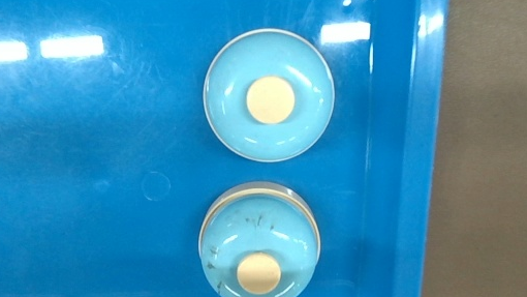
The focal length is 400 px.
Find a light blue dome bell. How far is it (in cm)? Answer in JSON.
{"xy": [269, 89], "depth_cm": 16.3}
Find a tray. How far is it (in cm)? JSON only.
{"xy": [85, 167], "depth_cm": 21.3}
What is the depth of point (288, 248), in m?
0.18
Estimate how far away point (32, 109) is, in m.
0.21
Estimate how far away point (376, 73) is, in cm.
20.1
